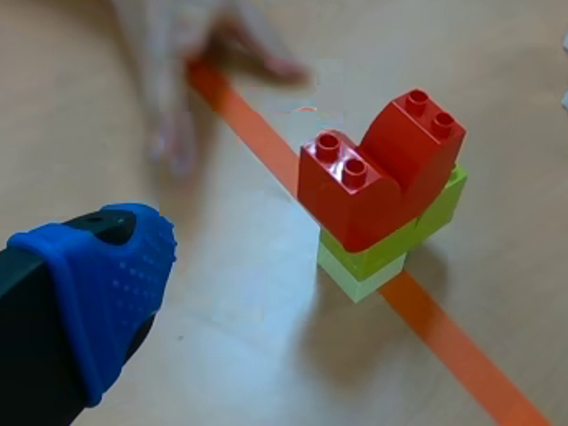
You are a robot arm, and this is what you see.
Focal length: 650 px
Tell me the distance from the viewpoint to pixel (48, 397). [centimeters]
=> ~9.2 cm
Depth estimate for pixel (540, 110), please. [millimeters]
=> ~399 mm
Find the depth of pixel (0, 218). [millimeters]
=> ~342 mm
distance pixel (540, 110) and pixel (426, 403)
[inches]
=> ~8.5 in
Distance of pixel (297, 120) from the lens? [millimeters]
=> ~386 mm
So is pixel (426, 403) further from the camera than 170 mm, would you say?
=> yep
